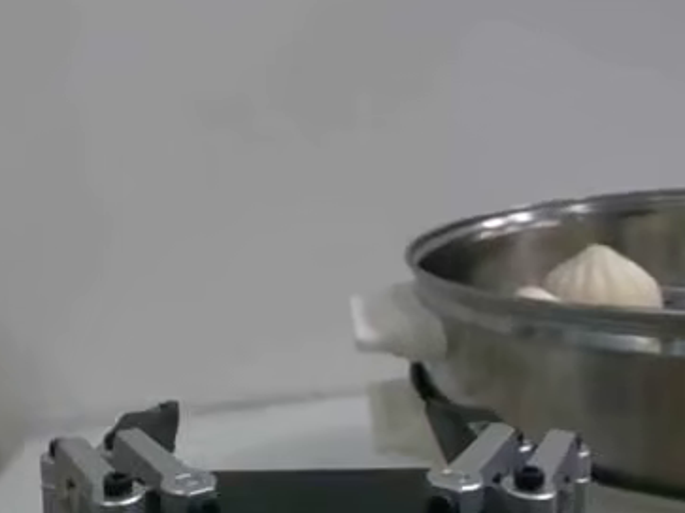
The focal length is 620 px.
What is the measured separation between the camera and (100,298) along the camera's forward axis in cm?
65.4

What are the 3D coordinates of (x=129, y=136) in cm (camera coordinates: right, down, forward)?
(-22.3, -12.4, 62.5)

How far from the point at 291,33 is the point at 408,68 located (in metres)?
0.123

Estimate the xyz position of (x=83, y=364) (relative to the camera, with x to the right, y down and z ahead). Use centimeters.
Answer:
(-29.1, 12.2, 66.5)

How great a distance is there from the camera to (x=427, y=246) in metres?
0.406

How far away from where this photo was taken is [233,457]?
58.8 cm

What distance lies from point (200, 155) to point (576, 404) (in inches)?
18.85

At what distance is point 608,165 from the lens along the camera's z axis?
68.5cm

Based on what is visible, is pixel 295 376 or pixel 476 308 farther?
pixel 295 376

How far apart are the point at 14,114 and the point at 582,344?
0.589 m

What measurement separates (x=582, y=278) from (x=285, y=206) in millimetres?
336

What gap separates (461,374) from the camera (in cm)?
31.1

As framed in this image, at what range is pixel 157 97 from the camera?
62.0 centimetres

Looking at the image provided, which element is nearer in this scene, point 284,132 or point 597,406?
point 597,406

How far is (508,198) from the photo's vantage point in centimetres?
68.1

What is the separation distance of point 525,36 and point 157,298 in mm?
467

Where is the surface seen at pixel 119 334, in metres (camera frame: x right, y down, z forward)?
(-0.248, 0.087, 0.664)

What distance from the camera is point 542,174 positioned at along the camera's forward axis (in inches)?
26.77

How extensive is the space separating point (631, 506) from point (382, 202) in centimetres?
44.8

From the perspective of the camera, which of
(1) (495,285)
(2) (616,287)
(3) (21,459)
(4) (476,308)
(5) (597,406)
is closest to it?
(5) (597,406)

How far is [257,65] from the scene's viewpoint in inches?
24.60

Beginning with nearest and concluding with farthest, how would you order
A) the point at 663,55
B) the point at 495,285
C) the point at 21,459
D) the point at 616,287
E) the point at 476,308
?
the point at 476,308 → the point at 616,287 → the point at 495,285 → the point at 21,459 → the point at 663,55

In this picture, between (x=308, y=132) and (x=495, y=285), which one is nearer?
(x=495, y=285)
